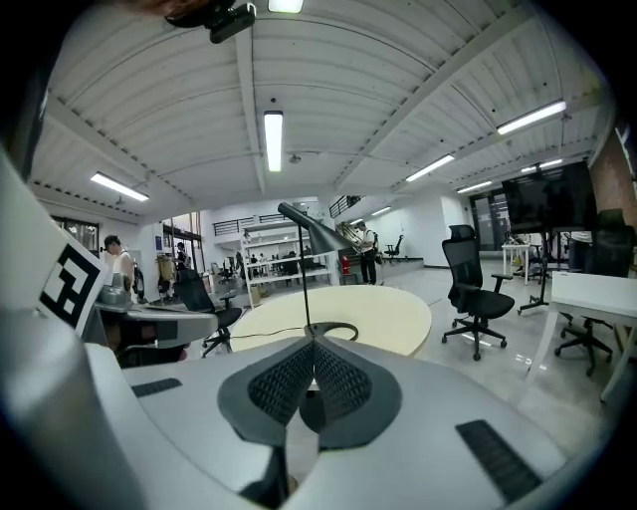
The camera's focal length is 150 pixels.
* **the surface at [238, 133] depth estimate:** 5.3 feet
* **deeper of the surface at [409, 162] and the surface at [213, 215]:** the surface at [213, 215]
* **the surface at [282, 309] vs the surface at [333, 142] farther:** the surface at [333, 142]
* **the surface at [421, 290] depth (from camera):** 9.2 feet
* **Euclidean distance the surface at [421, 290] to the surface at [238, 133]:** 14.0 feet
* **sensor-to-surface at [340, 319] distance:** 2.2 feet
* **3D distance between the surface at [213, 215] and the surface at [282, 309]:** 23.9 feet
